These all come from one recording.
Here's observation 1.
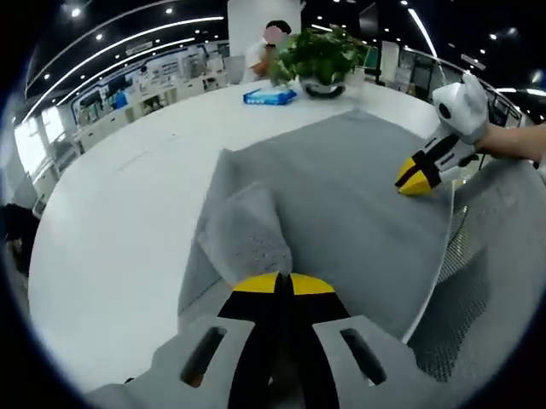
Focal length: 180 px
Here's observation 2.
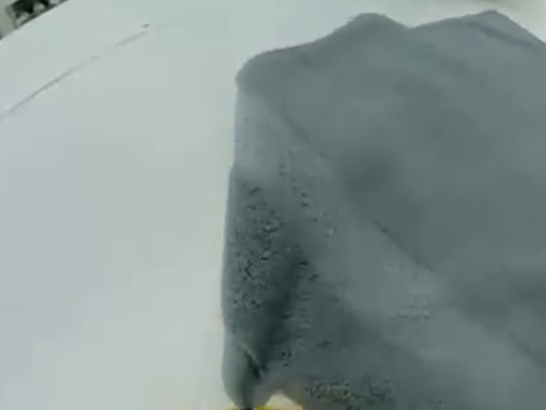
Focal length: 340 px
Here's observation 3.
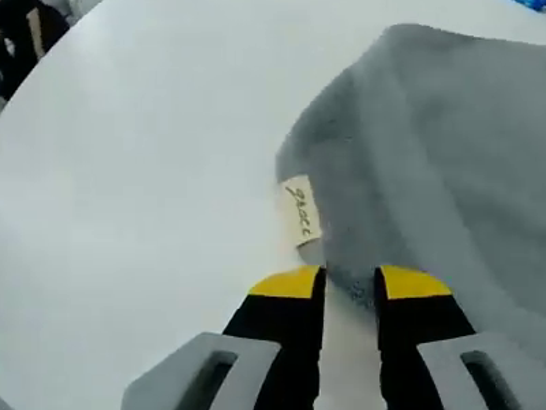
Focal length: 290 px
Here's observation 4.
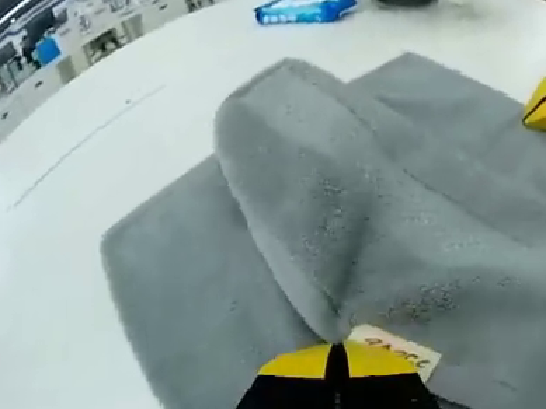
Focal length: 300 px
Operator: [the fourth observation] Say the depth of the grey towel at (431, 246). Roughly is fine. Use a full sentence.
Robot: Measured from the camera, the grey towel at (431, 246) is 0.13 m away.
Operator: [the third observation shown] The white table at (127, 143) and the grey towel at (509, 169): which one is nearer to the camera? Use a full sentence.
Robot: Of the white table at (127, 143) and the grey towel at (509, 169), the lower depth value goes to the grey towel.
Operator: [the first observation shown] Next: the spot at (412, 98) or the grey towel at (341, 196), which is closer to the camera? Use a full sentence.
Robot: Looking at the spot at (412, 98) and the grey towel at (341, 196), what sits nearer the lens is the grey towel at (341, 196).
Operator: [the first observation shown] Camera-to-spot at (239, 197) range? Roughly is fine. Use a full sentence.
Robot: Seen from the camera, the spot at (239, 197) lies at a depth of 0.18 m.
